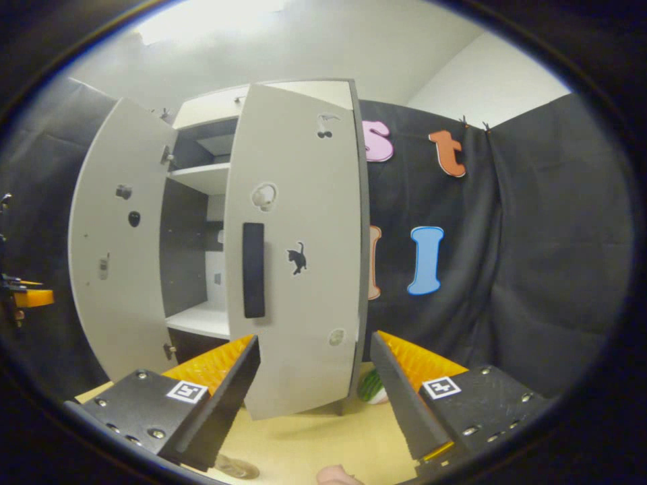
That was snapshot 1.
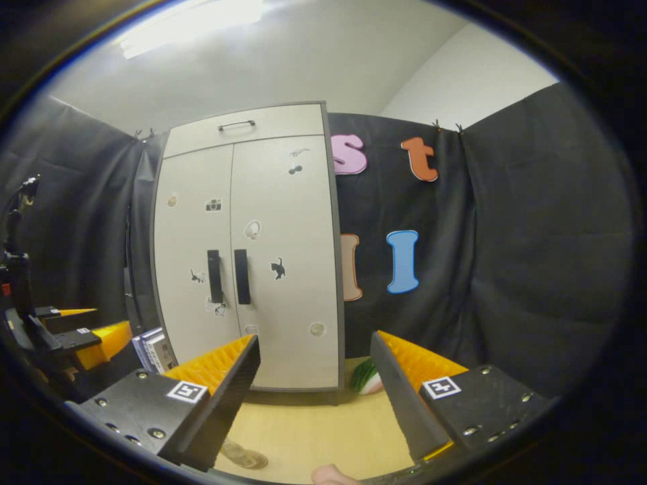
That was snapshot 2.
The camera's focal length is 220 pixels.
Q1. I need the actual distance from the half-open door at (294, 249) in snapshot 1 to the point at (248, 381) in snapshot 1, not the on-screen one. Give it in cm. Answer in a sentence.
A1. The segment joining the half-open door at (294, 249) in snapshot 1 and the point at (248, 381) in snapshot 1 has a length of 26.9 cm.

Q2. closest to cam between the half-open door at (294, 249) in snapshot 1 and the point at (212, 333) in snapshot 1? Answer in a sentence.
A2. Of the half-open door at (294, 249) in snapshot 1 and the point at (212, 333) in snapshot 1, the camera is closer to the half-open door at (294, 249) in snapshot 1.

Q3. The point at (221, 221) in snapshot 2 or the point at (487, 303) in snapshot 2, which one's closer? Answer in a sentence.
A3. Of the point at (487, 303) in snapshot 2 and the point at (221, 221) in snapshot 2, the shallower in depth is the point at (221, 221) in snapshot 2.

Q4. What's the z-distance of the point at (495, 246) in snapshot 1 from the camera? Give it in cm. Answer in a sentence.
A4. The depth of the point at (495, 246) in snapshot 1 is 80.7 cm.

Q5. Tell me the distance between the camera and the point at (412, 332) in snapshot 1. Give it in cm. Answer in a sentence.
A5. From the lens, the point at (412, 332) in snapshot 1 is about 80.6 cm away.

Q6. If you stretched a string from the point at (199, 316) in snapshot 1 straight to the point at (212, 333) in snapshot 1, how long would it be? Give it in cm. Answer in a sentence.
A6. A string stretched from the point at (199, 316) in snapshot 1 to the point at (212, 333) in snapshot 1 would measure 11.3 cm.

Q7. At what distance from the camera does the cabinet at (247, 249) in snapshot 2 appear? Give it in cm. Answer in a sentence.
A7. The cabinet at (247, 249) in snapshot 2 is at a depth of 50.1 cm.

